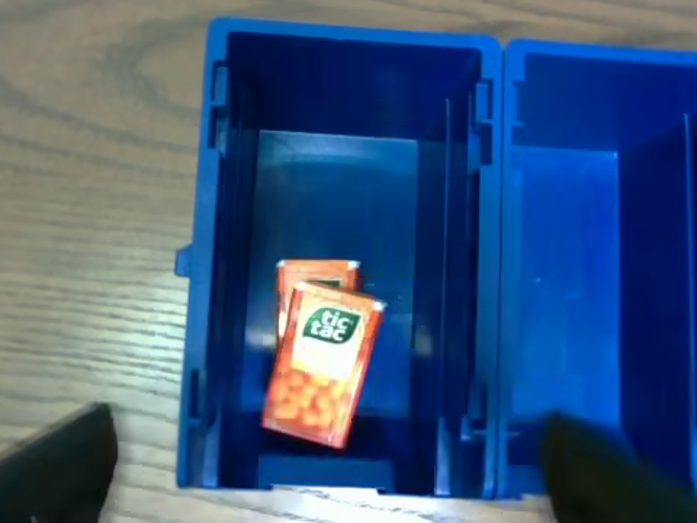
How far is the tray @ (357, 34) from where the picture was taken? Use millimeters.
160 mm

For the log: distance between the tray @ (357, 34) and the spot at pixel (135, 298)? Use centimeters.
15.6 cm

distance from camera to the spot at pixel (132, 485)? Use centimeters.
21.4 cm

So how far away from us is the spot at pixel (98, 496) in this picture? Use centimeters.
8.8 cm

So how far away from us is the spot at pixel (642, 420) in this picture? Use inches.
8.6 in

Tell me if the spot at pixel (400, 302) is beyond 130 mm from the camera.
yes

